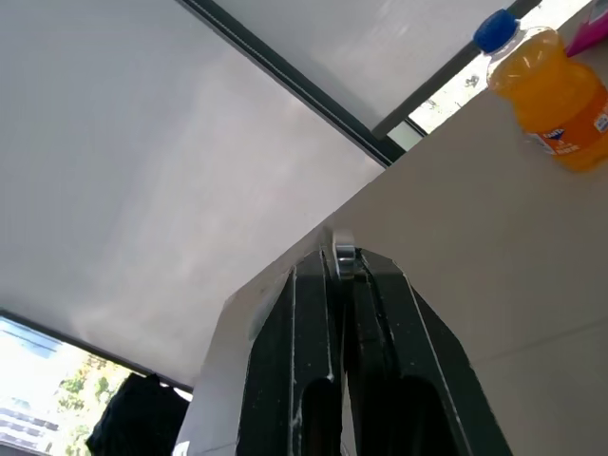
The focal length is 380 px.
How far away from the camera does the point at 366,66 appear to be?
0.71 metres

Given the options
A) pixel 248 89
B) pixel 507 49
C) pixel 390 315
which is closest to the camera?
pixel 390 315

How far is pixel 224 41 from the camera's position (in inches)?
28.77

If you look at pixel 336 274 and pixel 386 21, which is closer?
pixel 336 274

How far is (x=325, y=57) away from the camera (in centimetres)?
71.4

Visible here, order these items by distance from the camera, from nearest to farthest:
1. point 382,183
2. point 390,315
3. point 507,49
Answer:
1. point 390,315
2. point 507,49
3. point 382,183

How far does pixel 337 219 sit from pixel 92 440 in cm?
108.8

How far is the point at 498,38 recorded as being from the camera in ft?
0.91

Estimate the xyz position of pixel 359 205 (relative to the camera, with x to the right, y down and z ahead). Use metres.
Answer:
(0.103, -0.039, 0.650)

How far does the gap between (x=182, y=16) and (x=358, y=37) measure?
33.4cm

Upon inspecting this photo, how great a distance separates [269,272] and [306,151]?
289 mm

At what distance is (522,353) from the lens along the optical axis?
29.3 centimetres

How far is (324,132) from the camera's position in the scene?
2.741 ft

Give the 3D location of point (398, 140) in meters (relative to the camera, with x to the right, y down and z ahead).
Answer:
(0.211, -0.188, 0.800)

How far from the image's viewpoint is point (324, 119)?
2.601 ft

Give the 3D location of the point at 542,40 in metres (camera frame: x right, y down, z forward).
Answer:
(0.179, -0.138, 0.273)

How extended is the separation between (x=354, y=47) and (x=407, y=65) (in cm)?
10.1

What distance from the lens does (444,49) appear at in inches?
25.79

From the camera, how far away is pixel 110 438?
1.11 m

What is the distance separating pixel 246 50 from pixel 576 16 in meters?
0.53

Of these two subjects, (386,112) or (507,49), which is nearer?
(507,49)

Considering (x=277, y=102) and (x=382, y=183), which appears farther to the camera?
(x=277, y=102)

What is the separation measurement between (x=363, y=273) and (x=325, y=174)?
2.750ft
